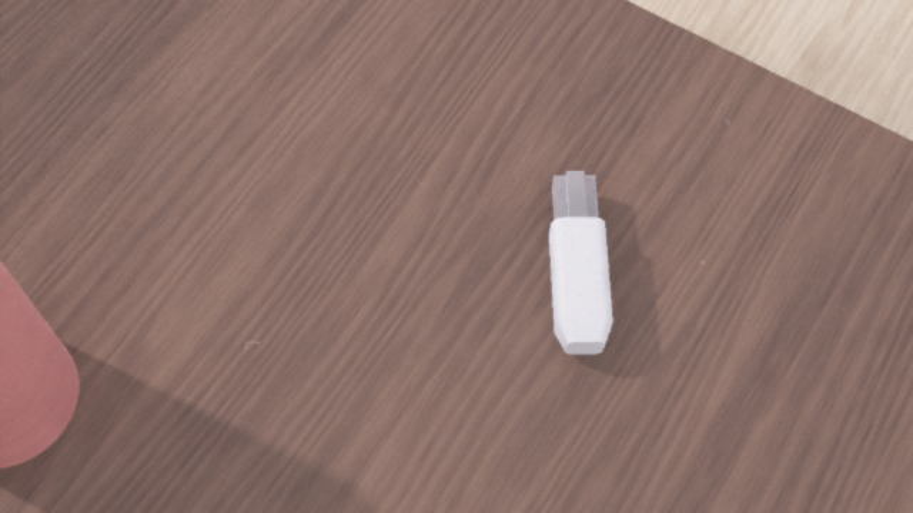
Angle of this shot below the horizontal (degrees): 63 degrees
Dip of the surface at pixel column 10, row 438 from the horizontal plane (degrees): 90 degrees
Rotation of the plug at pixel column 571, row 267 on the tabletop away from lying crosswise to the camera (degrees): 89 degrees
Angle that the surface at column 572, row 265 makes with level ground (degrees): 1 degree
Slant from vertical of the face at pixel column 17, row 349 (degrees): 0 degrees
